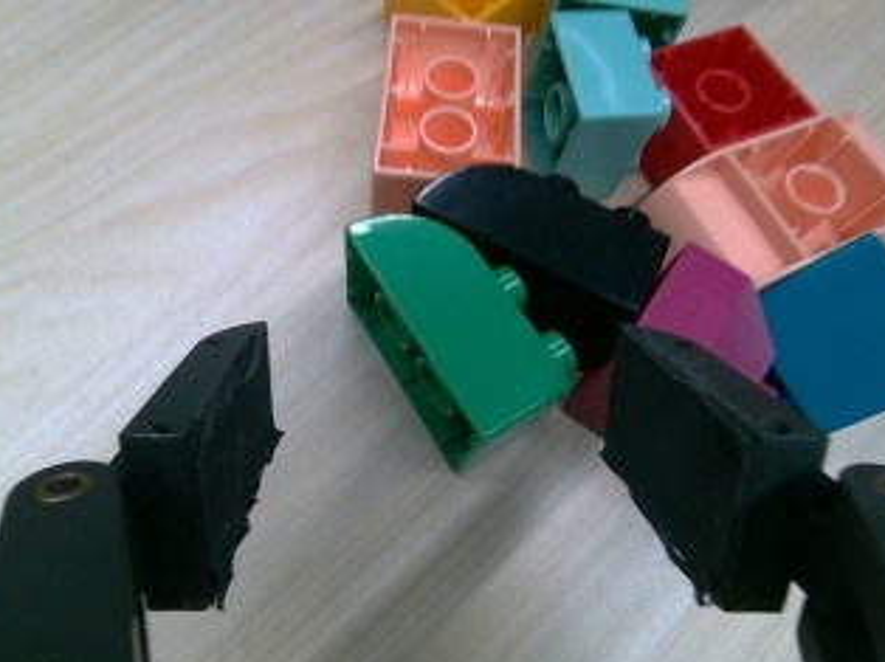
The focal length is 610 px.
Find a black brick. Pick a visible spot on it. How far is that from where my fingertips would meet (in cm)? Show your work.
Where the fingertips would meet: at (443, 379), depth ≈ 11.4 cm
Black brick: at (551, 235), depth ≈ 11.8 cm
Ahead = object depth - fingertip depth = 11.8 - 11.4 = 0.4 cm
Right of the fingertips ≈ 2.1 cm
Down from the fingertips ≈ -2.7 cm
Straight-line distance = √(ahead² + right² + down²) = √(0.4² + 2.1² + (-2.7)²) = 3.4 cm
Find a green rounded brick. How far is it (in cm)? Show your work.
Position in the image: (449, 331)
Edges: (391, 216), (518, 419)
Apparent size = √((518 - 391)² + (419 - 216)²) = 239 px
True size ≈ 4.5 cm
Distance from the camera = focal length · true size / apparent size = 610 · 4.5 / 239 = 11.5 cm
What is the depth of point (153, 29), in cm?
17.6
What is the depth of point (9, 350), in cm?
13.7
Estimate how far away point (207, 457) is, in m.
0.070
